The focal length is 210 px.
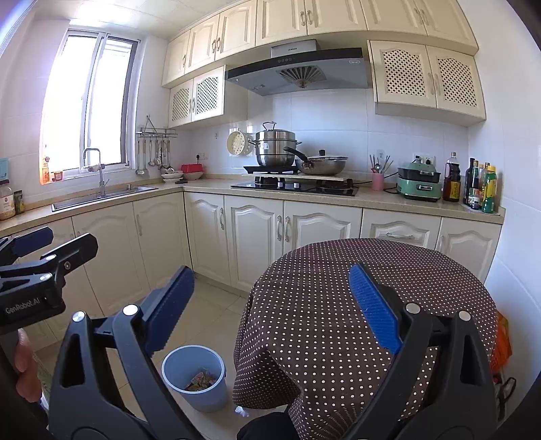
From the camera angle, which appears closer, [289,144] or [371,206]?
[371,206]

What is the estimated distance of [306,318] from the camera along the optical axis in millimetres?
303

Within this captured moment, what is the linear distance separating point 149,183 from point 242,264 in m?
1.176

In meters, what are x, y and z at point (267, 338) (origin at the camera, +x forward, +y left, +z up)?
(0.267, 0.005, -0.194)

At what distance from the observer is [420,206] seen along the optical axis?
0.756m

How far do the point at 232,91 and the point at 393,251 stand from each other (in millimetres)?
1592

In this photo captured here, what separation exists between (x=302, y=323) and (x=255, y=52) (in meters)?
1.560

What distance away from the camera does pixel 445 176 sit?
0.899 metres

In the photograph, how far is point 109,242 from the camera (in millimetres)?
939

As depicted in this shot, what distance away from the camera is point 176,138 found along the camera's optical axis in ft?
6.247

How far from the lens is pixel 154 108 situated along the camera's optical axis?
1.610 m

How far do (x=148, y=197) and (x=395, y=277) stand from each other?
1.343 m

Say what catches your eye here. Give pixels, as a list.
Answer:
- brown polka-dot cloth (354, 304)

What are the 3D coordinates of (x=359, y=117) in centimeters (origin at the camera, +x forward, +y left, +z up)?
(128.1, -62.2, 64.1)

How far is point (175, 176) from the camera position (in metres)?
1.743

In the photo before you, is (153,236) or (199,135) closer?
(153,236)

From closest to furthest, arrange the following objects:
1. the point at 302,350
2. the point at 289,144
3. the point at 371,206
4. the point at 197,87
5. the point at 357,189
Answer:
the point at 302,350, the point at 371,206, the point at 357,189, the point at 289,144, the point at 197,87

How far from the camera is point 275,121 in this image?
159.4 cm
